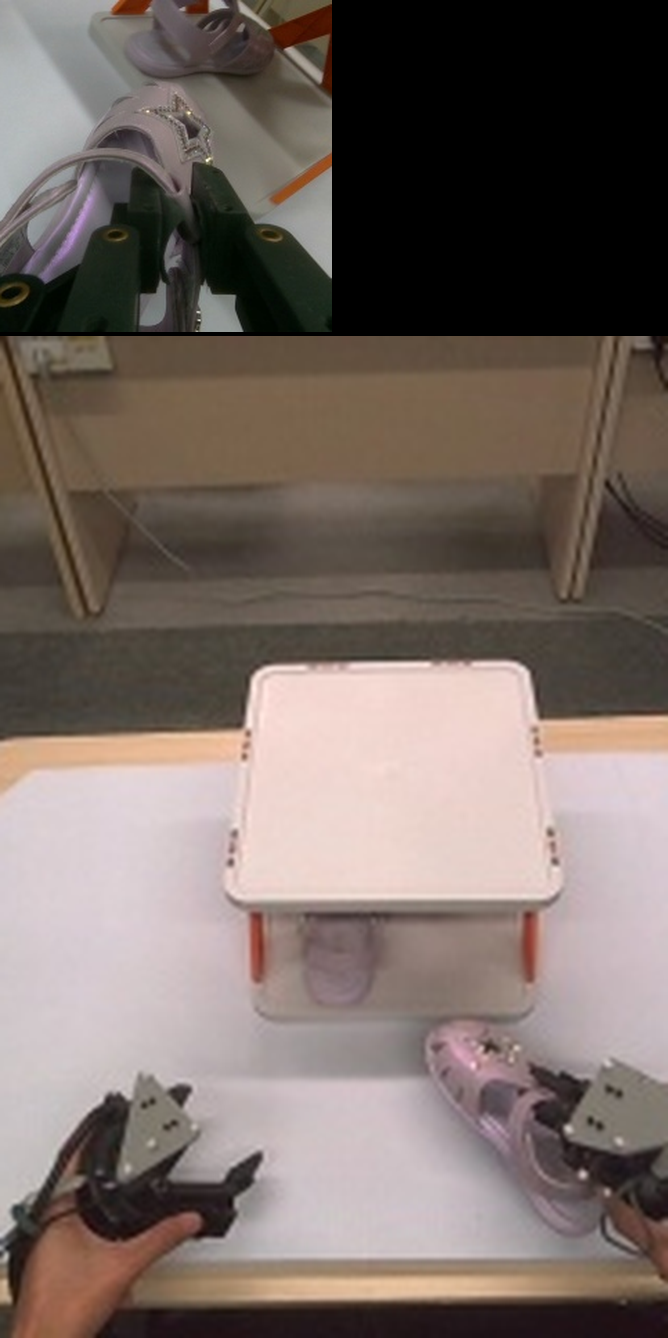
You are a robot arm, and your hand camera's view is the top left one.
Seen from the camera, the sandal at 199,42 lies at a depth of 243 millimetres.
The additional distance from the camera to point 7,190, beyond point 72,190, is 34 millimetres.
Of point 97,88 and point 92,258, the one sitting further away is point 97,88.
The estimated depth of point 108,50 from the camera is 269 millimetres.
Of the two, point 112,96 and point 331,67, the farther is point 331,67.
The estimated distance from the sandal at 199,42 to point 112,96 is 83 millimetres.
